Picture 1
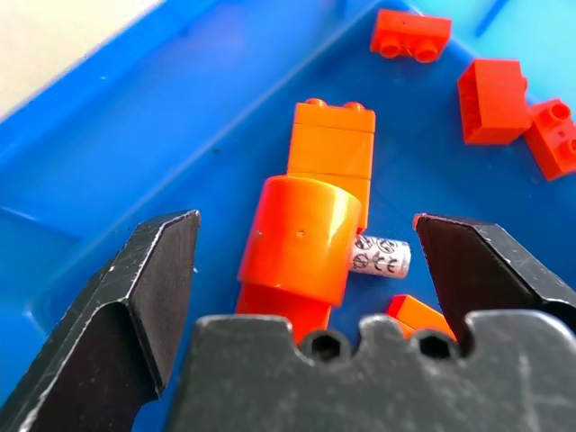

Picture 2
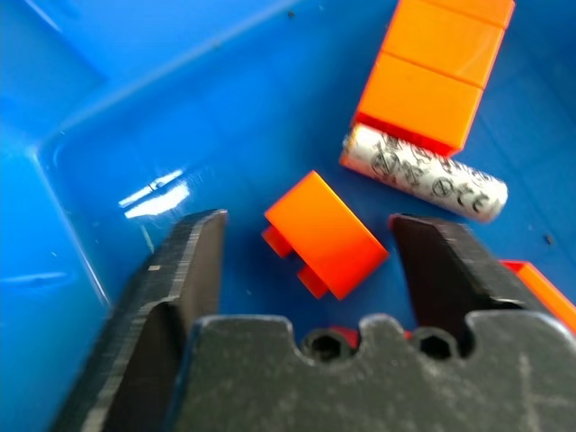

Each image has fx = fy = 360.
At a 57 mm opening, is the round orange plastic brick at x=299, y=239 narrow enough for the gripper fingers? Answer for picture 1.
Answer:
yep
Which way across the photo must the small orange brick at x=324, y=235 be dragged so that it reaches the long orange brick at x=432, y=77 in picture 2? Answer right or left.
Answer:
right
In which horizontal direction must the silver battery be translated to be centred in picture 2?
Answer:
left
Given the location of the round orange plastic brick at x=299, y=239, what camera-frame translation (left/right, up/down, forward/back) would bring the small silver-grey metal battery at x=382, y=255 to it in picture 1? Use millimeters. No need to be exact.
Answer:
left by 30, up by 7 and back by 29
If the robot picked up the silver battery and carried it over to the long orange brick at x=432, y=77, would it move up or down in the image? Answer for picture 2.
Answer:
up
